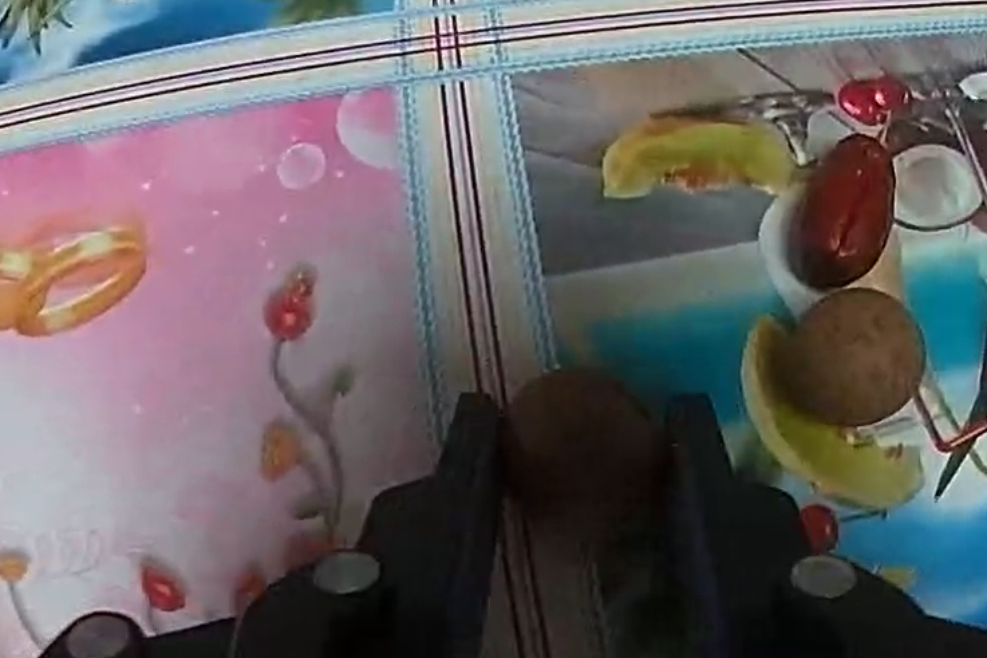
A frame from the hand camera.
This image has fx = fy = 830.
**Question:** Which lies at a shorter distance from the camera: the small round brown fruit near 580,442 or the red date near 849,216?
**Answer:** the small round brown fruit

**Question:** What width must the gripper clear to close on the red date near 849,216? A rough figure will do.
**Answer:** approximately 17 mm

**Question:** Could you estimate how far the tabletop near 186,189 is from the camera? A rough figure will do.
**Answer:** approximately 147 mm

